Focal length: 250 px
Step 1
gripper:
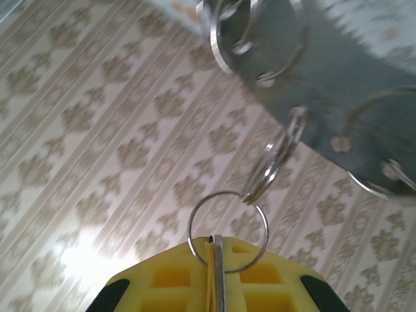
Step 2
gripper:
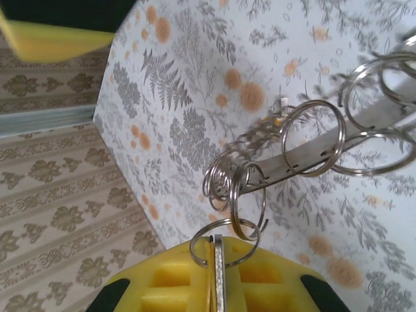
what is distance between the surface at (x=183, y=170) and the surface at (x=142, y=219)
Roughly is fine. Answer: Approximately 277 mm.
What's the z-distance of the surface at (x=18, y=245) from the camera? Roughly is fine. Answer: Approximately 530 mm.
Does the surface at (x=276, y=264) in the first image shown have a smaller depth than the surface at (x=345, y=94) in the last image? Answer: Yep.
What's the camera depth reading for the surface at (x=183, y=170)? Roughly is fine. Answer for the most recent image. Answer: Approximately 500 mm.
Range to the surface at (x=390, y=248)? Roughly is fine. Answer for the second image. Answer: Approximately 278 mm.
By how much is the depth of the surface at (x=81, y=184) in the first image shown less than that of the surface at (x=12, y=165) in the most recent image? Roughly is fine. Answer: 99 mm.
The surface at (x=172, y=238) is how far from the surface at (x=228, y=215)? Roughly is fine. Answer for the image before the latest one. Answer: Approximately 124 mm.
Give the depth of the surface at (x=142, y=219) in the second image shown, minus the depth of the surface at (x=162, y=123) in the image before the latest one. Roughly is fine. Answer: 145 mm.
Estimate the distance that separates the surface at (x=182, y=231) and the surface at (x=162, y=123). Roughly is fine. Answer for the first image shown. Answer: Approximately 231 mm.
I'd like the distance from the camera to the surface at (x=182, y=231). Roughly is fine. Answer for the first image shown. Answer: Approximately 517 mm.
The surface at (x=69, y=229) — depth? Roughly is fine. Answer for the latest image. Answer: Approximately 593 mm.
